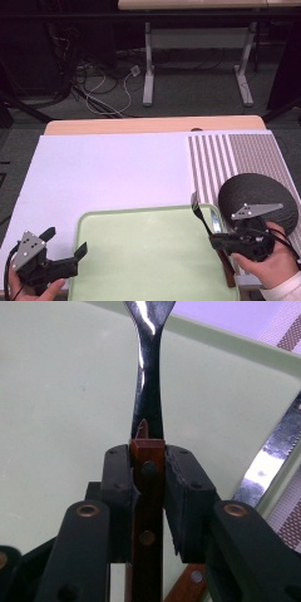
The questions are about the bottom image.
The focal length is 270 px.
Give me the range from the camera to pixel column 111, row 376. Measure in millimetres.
226 millimetres or so.
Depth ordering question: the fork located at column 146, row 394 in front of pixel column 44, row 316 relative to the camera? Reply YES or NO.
YES.
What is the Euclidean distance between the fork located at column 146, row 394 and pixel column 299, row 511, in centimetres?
Looks like 12 centimetres.
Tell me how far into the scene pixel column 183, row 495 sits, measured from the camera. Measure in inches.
It's about 3 inches away.
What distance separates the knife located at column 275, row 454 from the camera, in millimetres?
The knife located at column 275, row 454 sits about 173 millimetres away.
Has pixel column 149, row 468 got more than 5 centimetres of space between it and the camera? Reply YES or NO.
YES.
